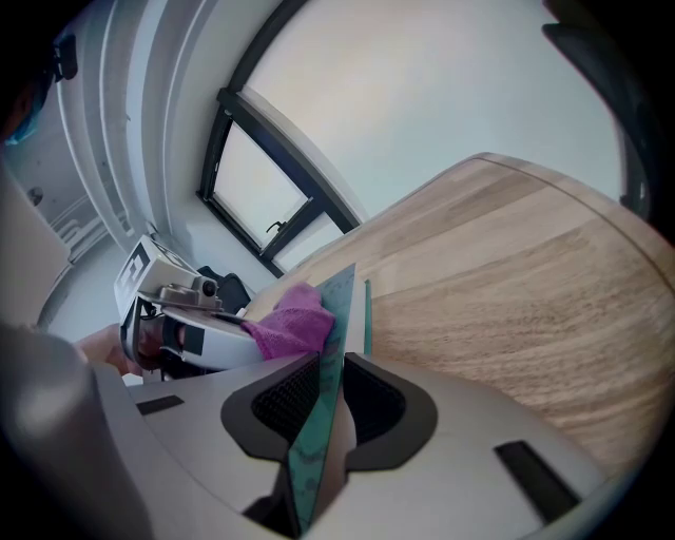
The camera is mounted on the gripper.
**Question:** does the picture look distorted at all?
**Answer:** Yes, it has a strong wide-angle fisheye look with dark, rounded corners.

**Question:** Check whether the distance from the camera to the cloth at pixel (290, 322) is below 60 mm. Answer yes or no.
**Answer:** No.

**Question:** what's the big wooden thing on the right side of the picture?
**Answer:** a wood-grain table top

**Question:** How far from the camera would you say the spot at pixel (367, 176) is? Reply in plain English.
**Answer:** It's roughly 717 mm from the lens.

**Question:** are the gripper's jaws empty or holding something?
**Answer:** They're holding a thin, flat green object between them.

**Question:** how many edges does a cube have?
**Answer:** twelve

